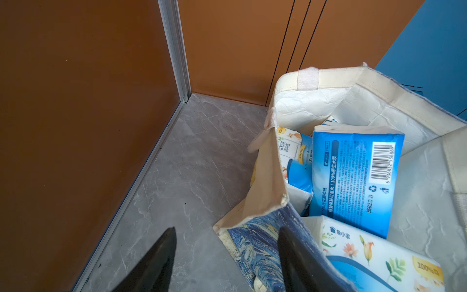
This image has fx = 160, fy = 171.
Input: Tell me how to nudge the arm so it's aiming right at the canvas bag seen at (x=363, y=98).
Output: Adjust 23.7 centimetres to the right and 2.4 centimetres up.
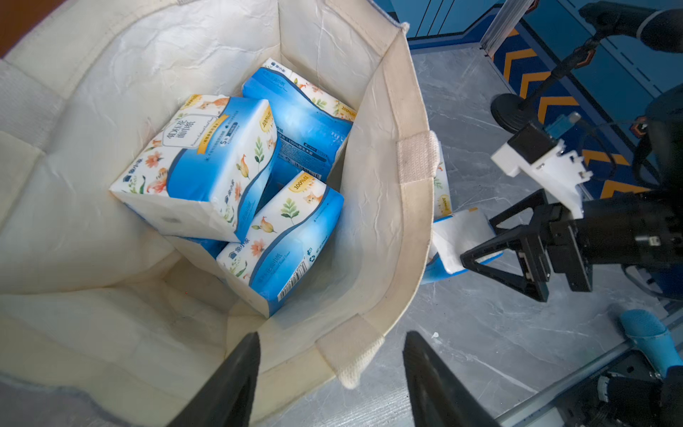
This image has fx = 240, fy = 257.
Input: Tell me how to nudge the arm so it's aiming right at the tissue pack seen at (x=193, y=183).
Output: Adjust 11.0 centimetres to the left and 2.2 centimetres up.
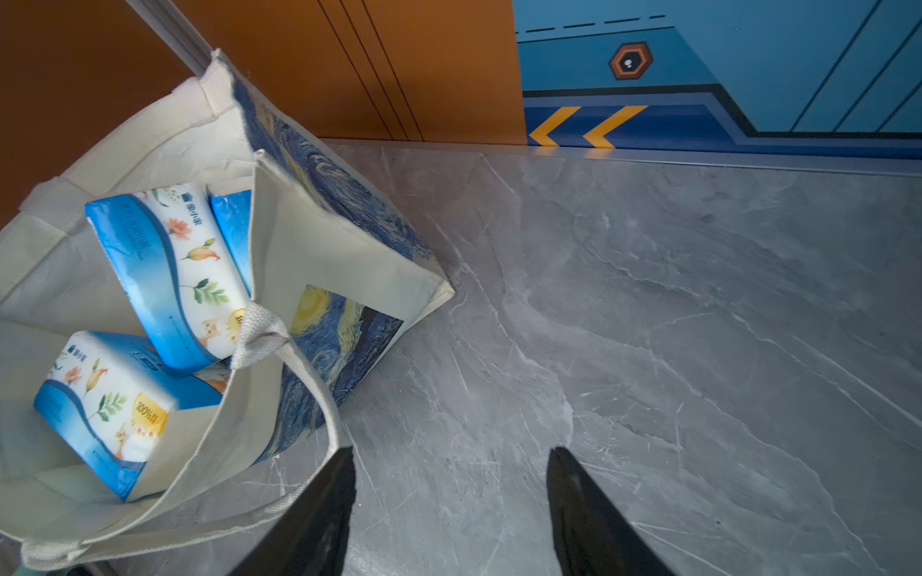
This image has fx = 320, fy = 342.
Input: Tell me how to nudge the arm so it's aiming right at the tissue pack seen at (x=158, y=233).
Output: Adjust 21.6 centimetres to the left and 1.2 centimetres up.
